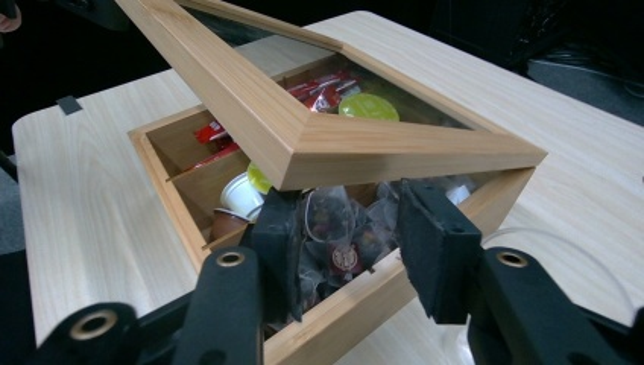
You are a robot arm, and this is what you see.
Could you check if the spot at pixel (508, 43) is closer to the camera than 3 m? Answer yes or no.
yes
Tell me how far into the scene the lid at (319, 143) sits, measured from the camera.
Estimated at 0.087 m.
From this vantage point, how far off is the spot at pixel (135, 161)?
0.361 m from the camera.
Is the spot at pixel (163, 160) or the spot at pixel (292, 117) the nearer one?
The nearer one is the spot at pixel (292, 117).
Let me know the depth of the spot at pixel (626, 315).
It's 0.233 m away.
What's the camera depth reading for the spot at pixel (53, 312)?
About 0.248 m from the camera.
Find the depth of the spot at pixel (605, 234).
The spot at pixel (605, 234) sits about 0.284 m away.
